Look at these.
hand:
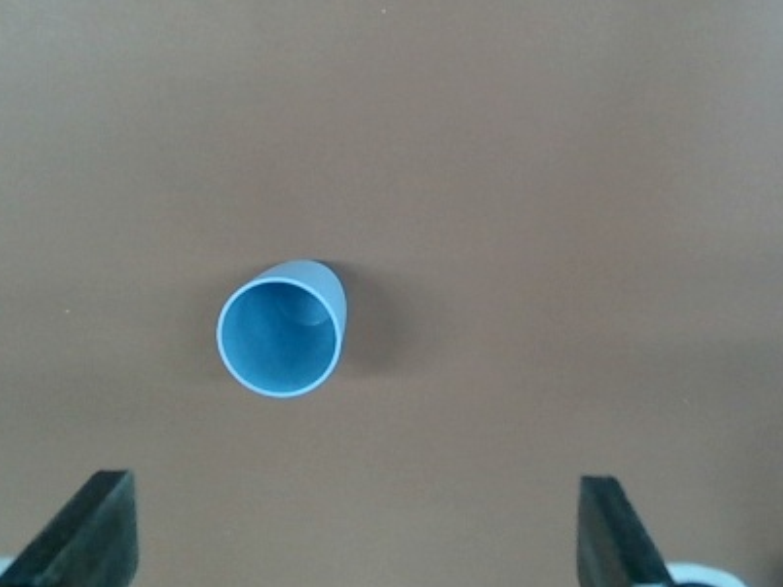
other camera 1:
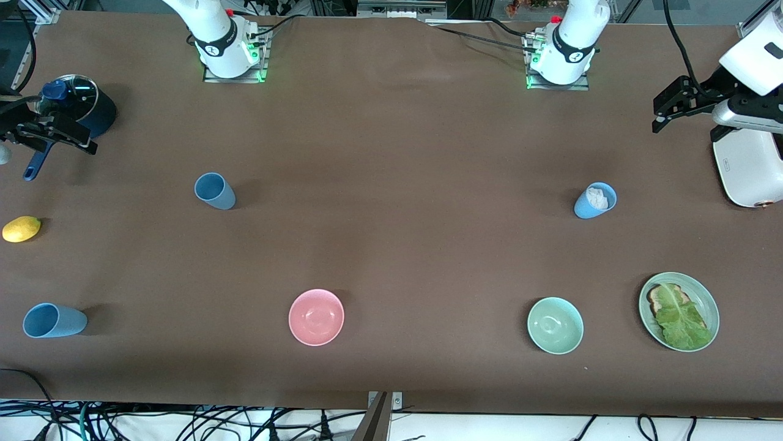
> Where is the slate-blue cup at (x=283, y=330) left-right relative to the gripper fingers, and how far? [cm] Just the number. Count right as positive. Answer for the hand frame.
-8.1
